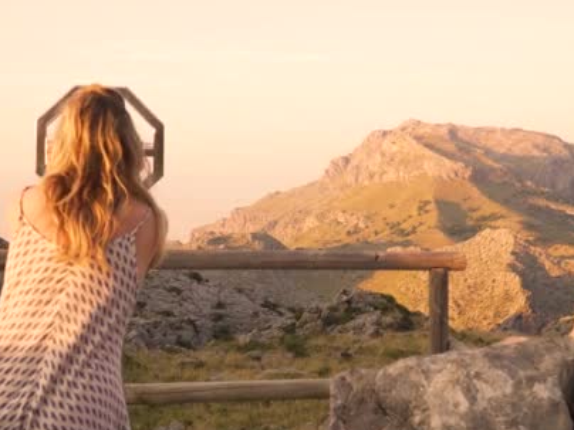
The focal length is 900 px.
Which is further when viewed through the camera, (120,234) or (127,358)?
(127,358)

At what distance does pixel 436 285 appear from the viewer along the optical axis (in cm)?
710

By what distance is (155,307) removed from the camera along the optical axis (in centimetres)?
3078

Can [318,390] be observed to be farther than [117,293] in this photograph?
Yes

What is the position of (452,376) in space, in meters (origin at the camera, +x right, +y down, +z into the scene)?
(0.96, 0.94, 5.20)

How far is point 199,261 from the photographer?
689 centimetres

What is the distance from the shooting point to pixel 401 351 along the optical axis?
1951 centimetres

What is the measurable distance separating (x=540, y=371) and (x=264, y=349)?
16092 mm

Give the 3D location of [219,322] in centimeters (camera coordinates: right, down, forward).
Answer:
(-219, 350, 2918)

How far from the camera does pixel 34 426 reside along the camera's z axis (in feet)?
9.09

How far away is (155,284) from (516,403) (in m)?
29.9

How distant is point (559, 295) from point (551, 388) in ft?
161

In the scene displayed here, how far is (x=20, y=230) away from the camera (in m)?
2.98

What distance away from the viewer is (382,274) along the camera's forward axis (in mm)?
78803

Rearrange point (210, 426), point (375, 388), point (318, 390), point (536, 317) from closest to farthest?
1. point (375, 388)
2. point (318, 390)
3. point (210, 426)
4. point (536, 317)

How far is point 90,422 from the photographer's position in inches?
113

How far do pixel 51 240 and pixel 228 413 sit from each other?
825 centimetres

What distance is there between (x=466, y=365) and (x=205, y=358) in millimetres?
14362

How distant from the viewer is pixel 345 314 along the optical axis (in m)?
26.9

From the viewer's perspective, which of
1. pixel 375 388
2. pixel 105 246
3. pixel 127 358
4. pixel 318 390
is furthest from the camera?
pixel 127 358

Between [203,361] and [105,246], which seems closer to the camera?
[105,246]

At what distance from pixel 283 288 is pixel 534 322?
27493 mm

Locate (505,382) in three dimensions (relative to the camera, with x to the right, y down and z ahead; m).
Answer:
(1.24, 0.96, 5.12)
